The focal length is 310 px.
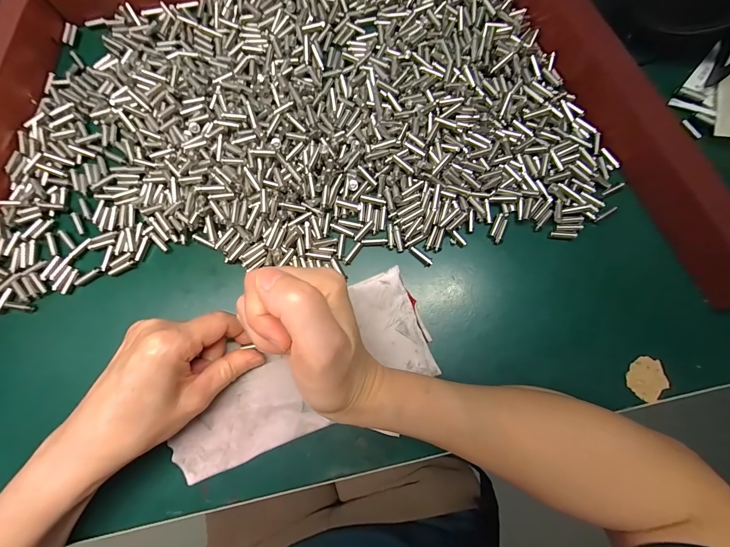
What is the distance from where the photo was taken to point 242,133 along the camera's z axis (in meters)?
0.26

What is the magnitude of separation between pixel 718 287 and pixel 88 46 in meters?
0.58

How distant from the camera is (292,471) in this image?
0.728 feet

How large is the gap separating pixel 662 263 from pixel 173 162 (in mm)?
405

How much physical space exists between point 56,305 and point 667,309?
48.4cm

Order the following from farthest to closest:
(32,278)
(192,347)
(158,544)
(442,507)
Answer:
(158,544), (442,507), (32,278), (192,347)

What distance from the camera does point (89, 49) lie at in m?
0.31

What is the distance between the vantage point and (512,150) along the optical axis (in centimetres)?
26.3

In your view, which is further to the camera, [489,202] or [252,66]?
[252,66]

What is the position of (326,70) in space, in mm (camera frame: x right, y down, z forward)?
(-35, -185, 287)

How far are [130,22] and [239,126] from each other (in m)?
0.17

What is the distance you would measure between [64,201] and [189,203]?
0.380 feet

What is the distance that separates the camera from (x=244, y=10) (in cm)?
29.4

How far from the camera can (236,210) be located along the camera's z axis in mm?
251

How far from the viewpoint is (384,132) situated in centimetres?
26.0

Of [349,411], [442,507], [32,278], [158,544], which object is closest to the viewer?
[349,411]

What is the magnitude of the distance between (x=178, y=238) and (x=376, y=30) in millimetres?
260

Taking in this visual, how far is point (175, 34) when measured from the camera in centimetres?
29.7

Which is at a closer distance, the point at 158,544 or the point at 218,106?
the point at 218,106

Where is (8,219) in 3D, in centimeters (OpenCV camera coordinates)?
(-29.3, -4.4, 26.0)

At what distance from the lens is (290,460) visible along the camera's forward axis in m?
0.22

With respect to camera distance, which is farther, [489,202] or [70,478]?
[489,202]

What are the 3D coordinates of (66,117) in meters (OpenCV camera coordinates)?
(-0.263, -0.138, 0.278)
